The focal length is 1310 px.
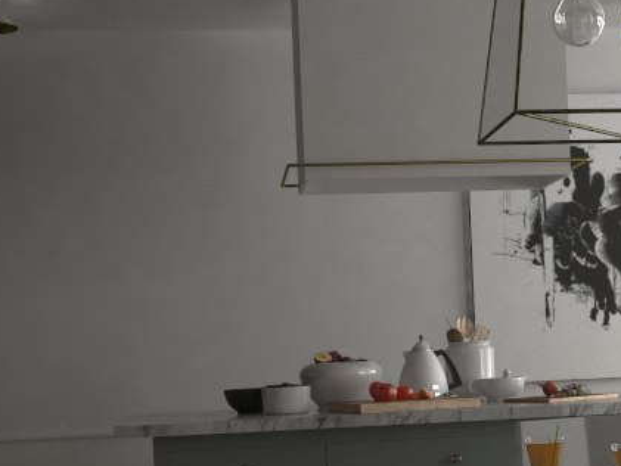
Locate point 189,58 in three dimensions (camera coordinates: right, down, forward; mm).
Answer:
(-532, -773, 5962)

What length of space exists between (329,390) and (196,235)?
1.82 m

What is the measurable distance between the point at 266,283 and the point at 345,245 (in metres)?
0.40

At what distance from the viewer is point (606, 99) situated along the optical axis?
6021 mm

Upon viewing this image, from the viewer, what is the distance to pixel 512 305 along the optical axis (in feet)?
19.4

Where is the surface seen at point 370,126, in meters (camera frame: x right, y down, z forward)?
(0.20, -0.35, 4.37)

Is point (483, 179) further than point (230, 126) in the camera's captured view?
No

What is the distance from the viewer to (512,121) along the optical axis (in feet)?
14.4

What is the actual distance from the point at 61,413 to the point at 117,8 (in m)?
1.75

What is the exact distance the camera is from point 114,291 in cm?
584

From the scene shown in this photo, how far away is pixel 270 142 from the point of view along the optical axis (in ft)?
19.5

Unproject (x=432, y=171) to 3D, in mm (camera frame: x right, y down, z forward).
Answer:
(409, -204, 4367)

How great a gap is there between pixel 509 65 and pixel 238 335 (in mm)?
3875

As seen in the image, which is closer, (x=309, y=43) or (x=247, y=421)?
(x=247, y=421)

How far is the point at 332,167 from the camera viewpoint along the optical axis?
14.3ft

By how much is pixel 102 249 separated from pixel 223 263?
528mm

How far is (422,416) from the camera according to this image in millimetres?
3921

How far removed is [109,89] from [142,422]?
229 cm

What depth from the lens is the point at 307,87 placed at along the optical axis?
4365 mm

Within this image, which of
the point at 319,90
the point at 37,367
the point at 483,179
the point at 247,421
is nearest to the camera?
the point at 247,421

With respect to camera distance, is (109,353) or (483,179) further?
(109,353)

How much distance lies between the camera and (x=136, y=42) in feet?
19.5

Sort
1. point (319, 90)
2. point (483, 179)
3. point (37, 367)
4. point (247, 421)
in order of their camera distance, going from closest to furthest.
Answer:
point (247, 421)
point (319, 90)
point (483, 179)
point (37, 367)
